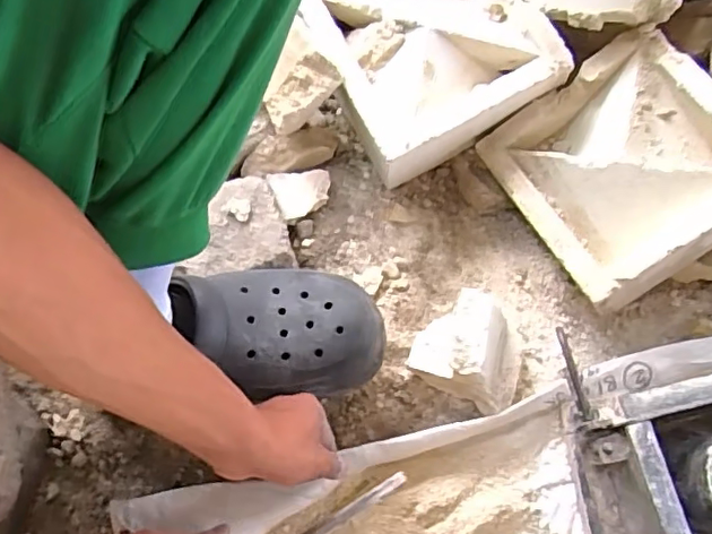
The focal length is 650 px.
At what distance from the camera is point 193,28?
282mm

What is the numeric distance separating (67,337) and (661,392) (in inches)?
16.70

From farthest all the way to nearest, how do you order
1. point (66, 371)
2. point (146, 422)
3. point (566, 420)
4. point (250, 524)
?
point (566, 420)
point (250, 524)
point (146, 422)
point (66, 371)

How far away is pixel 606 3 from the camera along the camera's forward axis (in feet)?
1.899

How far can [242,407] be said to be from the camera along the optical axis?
16.83 inches

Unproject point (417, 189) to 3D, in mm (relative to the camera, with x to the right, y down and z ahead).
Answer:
(65, -82, 683)

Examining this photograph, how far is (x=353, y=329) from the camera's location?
525 mm

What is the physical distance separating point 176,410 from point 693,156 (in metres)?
0.499

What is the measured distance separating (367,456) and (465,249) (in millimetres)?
227

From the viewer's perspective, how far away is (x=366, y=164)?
0.678 metres

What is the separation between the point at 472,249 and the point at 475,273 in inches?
1.06

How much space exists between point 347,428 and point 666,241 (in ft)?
1.070

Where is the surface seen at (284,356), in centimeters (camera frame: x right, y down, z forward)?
(-5.8, 7.2, 52.0)

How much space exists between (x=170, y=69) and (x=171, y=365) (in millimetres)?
173

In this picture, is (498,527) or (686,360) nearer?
(498,527)

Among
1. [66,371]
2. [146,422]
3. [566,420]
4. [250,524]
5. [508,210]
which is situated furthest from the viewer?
[508,210]

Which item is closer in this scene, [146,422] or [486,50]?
[146,422]

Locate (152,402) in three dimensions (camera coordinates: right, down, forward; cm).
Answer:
(-12.0, 7.9, 37.9)

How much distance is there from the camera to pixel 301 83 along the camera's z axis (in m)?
0.591

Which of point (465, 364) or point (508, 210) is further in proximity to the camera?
point (508, 210)

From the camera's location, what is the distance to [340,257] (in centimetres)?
63.5

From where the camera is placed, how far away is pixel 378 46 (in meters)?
0.618

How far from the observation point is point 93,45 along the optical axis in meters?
0.277
